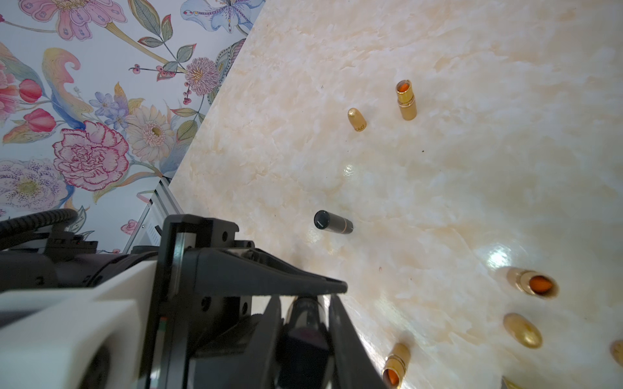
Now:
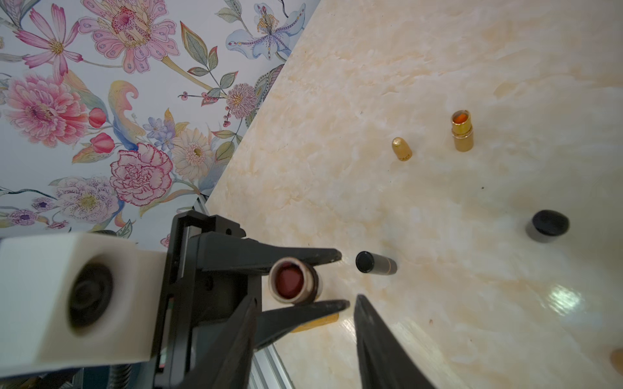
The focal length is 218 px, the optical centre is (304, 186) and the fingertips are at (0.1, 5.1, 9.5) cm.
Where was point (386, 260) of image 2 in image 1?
[342, 219]
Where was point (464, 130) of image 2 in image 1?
[407, 99]
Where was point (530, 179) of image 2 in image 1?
[459, 141]
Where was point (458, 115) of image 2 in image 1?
[401, 84]
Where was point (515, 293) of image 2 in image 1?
[445, 236]
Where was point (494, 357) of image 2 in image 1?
[428, 289]
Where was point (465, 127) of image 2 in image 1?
[408, 95]
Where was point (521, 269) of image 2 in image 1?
[449, 216]
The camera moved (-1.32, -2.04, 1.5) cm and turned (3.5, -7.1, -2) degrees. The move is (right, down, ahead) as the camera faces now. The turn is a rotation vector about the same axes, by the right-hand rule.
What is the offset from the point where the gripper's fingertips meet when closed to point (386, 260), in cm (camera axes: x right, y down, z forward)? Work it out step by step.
In image 1: (342, 219)
Lens distortion: small, but non-square pixels can throw off triangulation
Estimated depth ~ 23.8 cm
Right of the camera ~ 9.0 cm
Down from the camera ~ 7.5 cm
Offset = (right, down, depth) - fingertips = (9.0, 7.5, 23.8) - (0.1, 5.1, 9.5) = (8.9, 2.4, 14.3) cm
Between the fingers? no
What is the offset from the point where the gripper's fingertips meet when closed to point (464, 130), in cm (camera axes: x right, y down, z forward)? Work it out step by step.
In image 1: (407, 99)
Lens distortion: small
Corrected for the turn = (407, 99) rotated by (-3.5, 7.1, 2) degrees = (442, 113)
Shift in x = 442 - 464 = -22 px
Pixels from centre = 442 - 304 = 138 px
Depth = (focal length * move right - pixels from centre * move ahead) / shift = (218 * (-1.32) - 138 * 1.5) / (-22) = (-287.76 - 207) / (-22) = -494.76 / (-22) = 22.5 cm
Right of the camera ~ 16.6 cm
Down from the camera ~ -5.4 cm
Offset = (right, down, depth) - fingertips = (16.6, -5.4, 22.5) - (0.1, 5.1, 9.5) = (16.5, -10.5, 13.0) cm
Between the fingers? no
